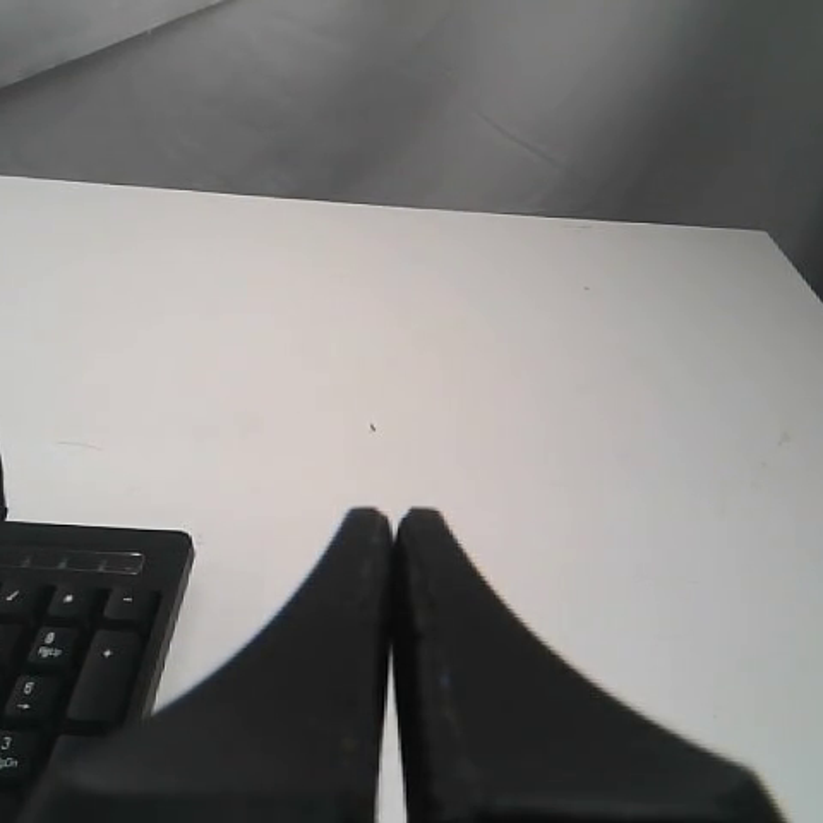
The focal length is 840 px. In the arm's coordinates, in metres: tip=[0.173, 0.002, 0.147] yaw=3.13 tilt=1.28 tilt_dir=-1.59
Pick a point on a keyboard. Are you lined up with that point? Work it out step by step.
Keyboard: at (0, 643)
Going straight down, the gripper lands: below the image
Offset right in the image: about -0.120 m
Offset up in the image: about 0.099 m
Image right, in the arm's axes = (cos(yaw), sin(yaw)) = (cos(3.13), sin(3.13)) = (-1.000, 0.012)
Image up, in the arm's axes = (-sin(yaw), cos(yaw)) = (-0.012, -1.000)
Move = offset right * image right + offset up * image up = -0.120 * (-1.000, 0.012) + 0.099 * (-0.012, -1.000) = (0.119, -0.100) m
New position = tip + move = (0.173, 0.002) + (0.119, -0.100) = (0.292, -0.098) m
Distance to move = sqrt(0.119^2 + (-0.100)^2) = 0.155 m
Lined up (within 0.02 m)? 0.155 >= 0.02, so no
